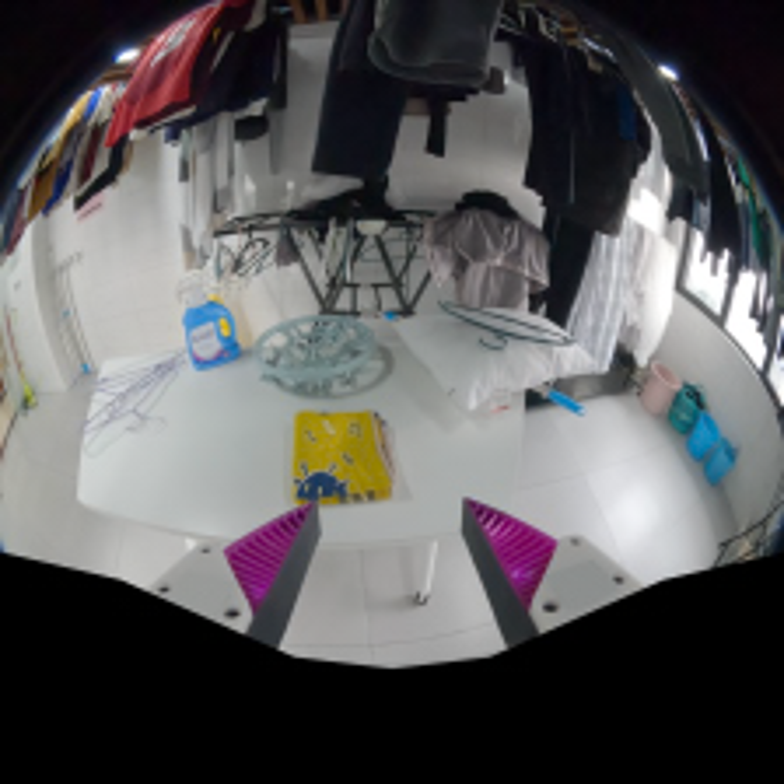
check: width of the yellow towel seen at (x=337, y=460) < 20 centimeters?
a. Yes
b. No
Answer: a
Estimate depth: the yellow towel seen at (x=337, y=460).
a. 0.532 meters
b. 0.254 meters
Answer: a
